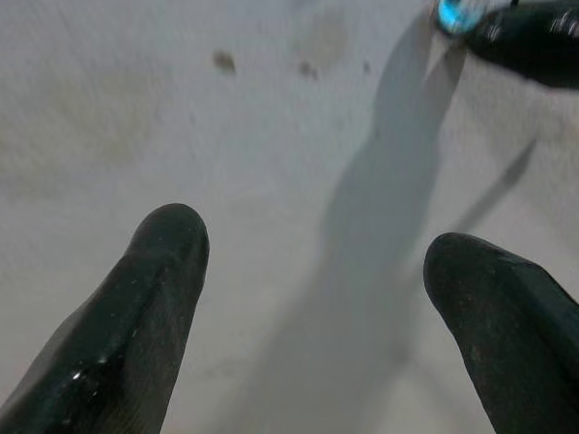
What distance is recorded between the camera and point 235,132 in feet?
0.55

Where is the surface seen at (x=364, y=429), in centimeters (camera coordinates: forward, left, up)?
(33.9, -6.7, -18.9)

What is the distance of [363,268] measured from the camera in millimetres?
232

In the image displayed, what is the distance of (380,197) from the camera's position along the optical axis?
207 mm

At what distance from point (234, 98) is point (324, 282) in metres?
0.12

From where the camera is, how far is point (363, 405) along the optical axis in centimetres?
31.7

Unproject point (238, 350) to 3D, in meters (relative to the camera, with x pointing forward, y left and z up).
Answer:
(0.240, 0.032, -0.083)

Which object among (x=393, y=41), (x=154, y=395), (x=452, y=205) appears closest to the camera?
(x=154, y=395)

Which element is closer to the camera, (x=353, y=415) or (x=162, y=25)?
(x=162, y=25)

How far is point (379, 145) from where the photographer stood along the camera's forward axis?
0.19 meters

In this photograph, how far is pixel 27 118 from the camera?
14.4 centimetres

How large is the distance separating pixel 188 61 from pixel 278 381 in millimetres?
214

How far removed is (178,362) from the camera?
0.269 feet

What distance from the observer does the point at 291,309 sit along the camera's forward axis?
23.5cm

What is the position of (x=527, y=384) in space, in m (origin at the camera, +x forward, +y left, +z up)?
(0.065, -0.040, -0.028)

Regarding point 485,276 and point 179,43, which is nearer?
point 485,276

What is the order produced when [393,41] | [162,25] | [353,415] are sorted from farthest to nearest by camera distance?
[353,415], [393,41], [162,25]

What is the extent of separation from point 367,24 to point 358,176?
0.07 meters

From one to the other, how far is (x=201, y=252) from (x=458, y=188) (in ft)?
0.57

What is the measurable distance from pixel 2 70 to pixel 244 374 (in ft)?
0.68

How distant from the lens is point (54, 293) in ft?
0.61

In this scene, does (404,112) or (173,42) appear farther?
(404,112)

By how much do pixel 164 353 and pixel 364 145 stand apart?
0.14 m
